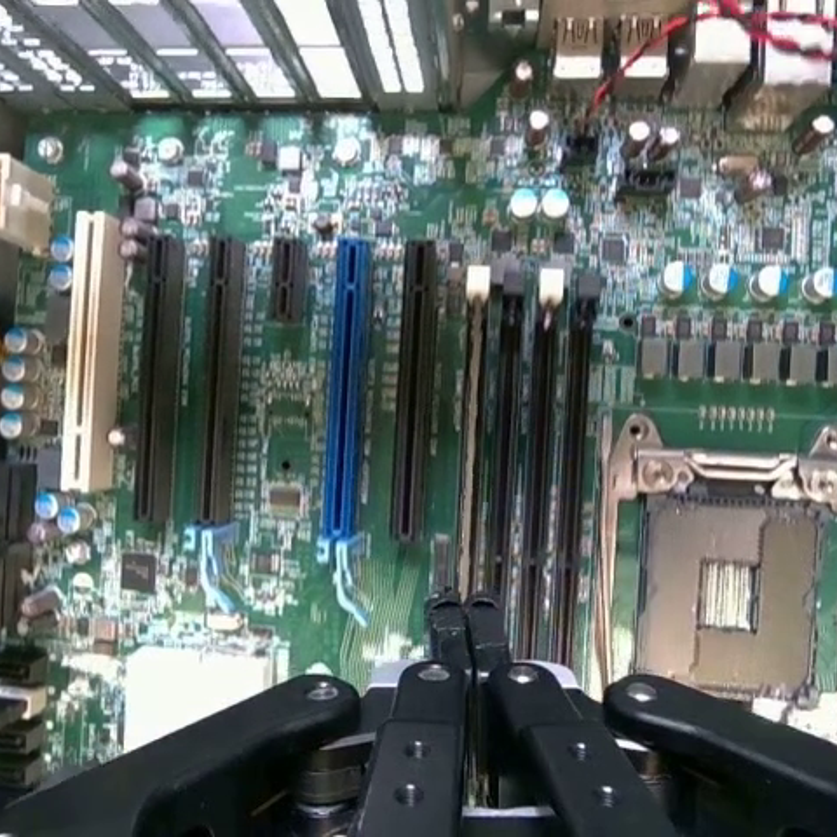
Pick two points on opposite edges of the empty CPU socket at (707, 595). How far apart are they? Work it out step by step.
True span ≈ 4.9 cm
Edge pixels: (641, 592), (813, 601)
Apparent span = √((813 - 641)² + (601 - 592)²) = 172 px
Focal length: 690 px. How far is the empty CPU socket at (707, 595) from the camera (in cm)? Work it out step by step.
Depth = focal length × true span / apparent span = 690 × 4.9 / 172 = 19.7 cm
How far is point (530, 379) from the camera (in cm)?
20.5
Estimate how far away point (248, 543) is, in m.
0.218
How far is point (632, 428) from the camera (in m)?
0.206
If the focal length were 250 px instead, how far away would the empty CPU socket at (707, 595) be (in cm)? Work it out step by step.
Depth = focal length × true span / apparent span = 250 × 4.9 / 172 = 7.1 cm
